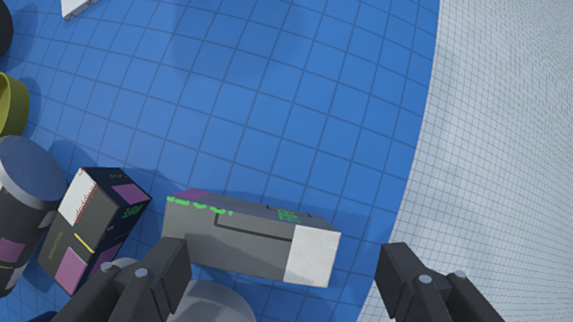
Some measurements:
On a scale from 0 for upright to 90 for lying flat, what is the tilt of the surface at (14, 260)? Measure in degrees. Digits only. 16
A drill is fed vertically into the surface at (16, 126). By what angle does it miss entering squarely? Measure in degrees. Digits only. 86
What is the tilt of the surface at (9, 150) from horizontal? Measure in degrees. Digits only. 90
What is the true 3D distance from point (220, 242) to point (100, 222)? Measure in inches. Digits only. 2.6
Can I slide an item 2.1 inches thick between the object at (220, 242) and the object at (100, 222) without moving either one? no
